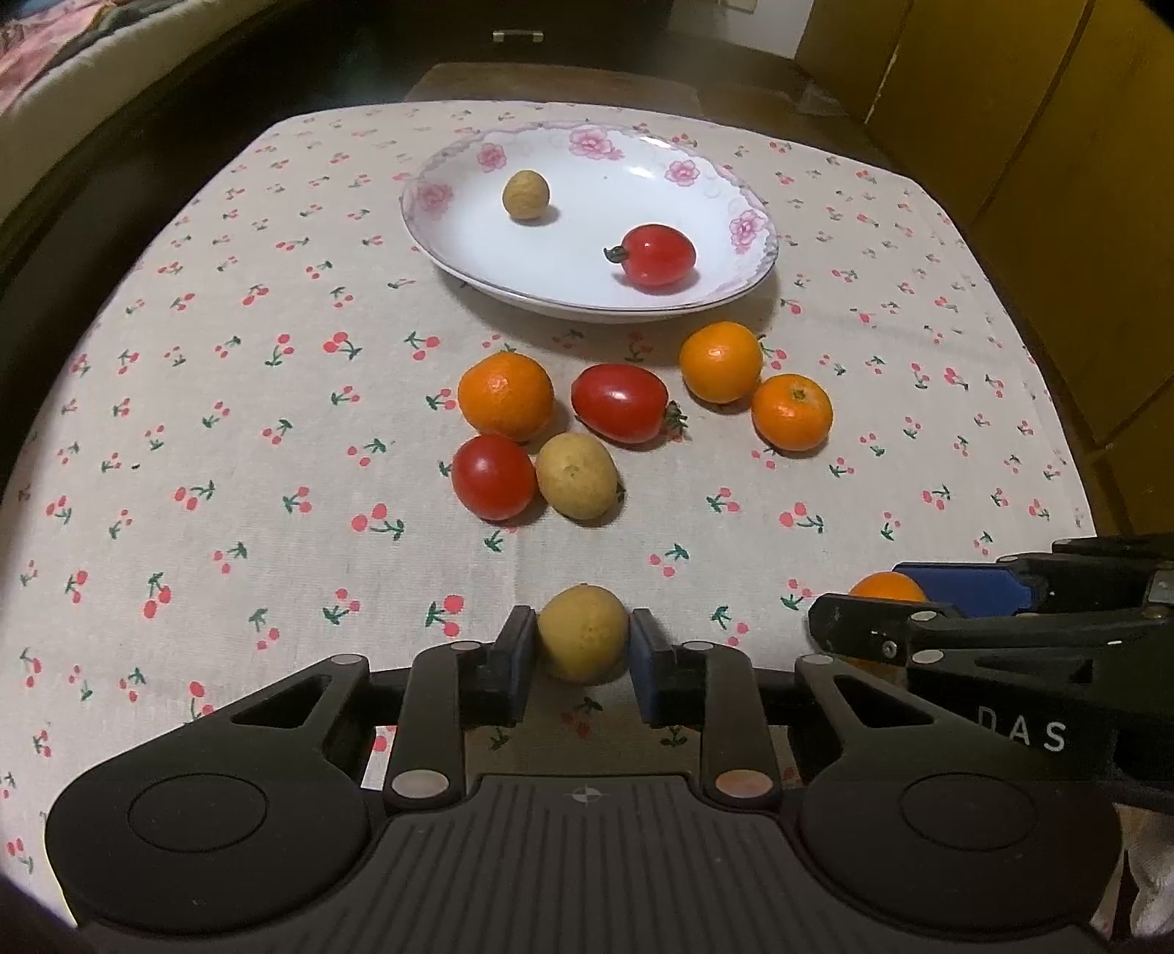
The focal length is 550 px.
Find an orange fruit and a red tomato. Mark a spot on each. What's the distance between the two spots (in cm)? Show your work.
Orange fruit: pixel (507, 392), depth ≈ 18.2 cm
Red tomato: pixel (621, 402), depth ≈ 19.5 cm
Difference in the image plane ≈ 4.0 cm
Depth difference = 19.5 - 18.2 = 1.3 cm
Distance = sqrt(difference in the image plane^2 + depth difference^2) = sqrt(4.0^2 + 1.3^2) = 4.2 cm
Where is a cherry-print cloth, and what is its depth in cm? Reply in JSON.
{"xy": [230, 501], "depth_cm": 17.9}
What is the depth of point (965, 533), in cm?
20.9
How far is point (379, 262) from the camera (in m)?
0.247
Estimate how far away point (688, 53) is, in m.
1.076
